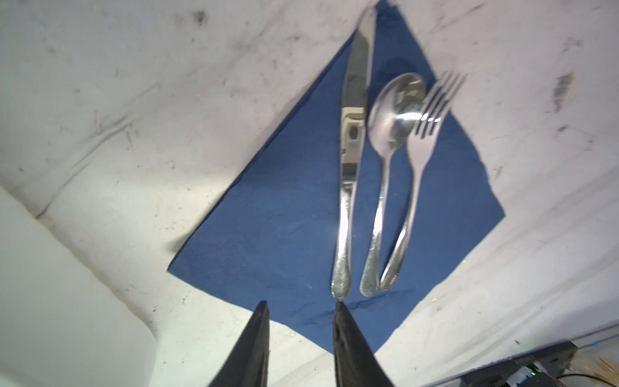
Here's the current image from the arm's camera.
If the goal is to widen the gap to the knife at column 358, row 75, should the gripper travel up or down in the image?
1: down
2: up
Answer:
1
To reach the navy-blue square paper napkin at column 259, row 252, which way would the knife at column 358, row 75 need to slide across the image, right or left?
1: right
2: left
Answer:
2
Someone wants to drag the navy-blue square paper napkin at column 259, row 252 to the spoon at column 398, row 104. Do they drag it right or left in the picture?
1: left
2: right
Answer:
2
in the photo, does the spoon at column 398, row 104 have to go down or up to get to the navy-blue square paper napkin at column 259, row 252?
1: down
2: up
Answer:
1
